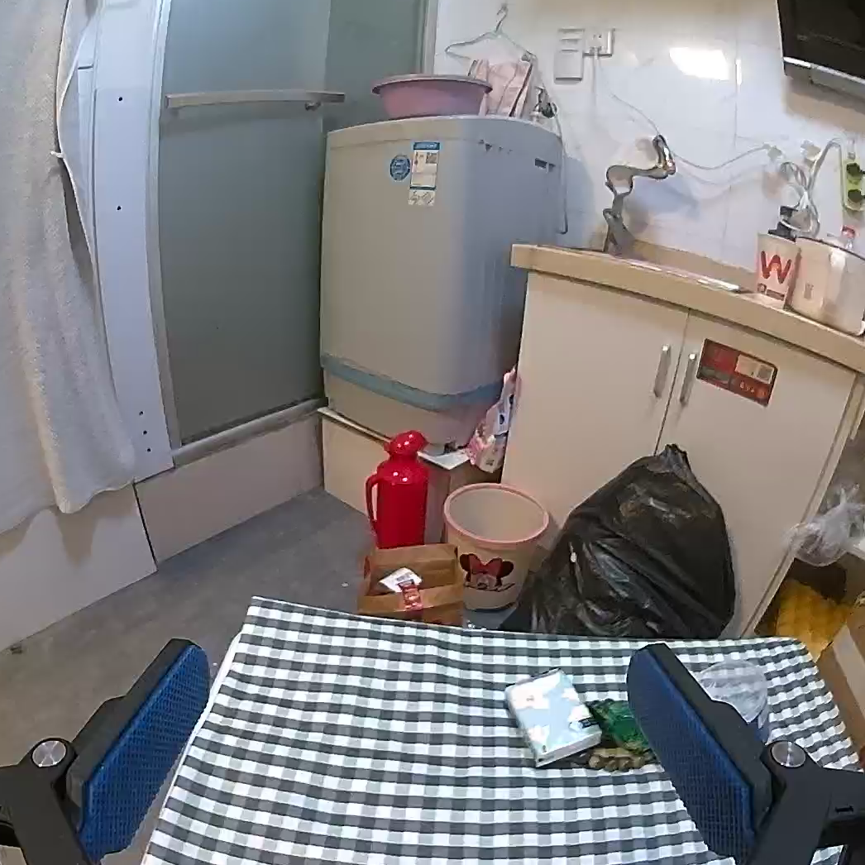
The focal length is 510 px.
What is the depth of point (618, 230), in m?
1.027
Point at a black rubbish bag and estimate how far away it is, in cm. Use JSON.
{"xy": [636, 562], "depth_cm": 87.7}
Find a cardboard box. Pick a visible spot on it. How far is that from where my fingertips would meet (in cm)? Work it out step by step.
Where the fingertips would meet: pixel (416, 634), depth ≈ 13.1 cm
Cardboard box: pixel (438, 604), depth ≈ 87.5 cm
Ahead = object depth - fingertip depth = 87.5 - 13.1 = 74.4 cm
Right of the fingertips ≈ 3.8 cm
Down from the fingertips ≈ 14.3 cm
Straight-line distance = √(ahead² + right² + down²) = √(74.4² + 3.8² + 14.3²) = 75.9 cm
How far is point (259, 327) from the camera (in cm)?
121.6
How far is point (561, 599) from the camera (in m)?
0.950
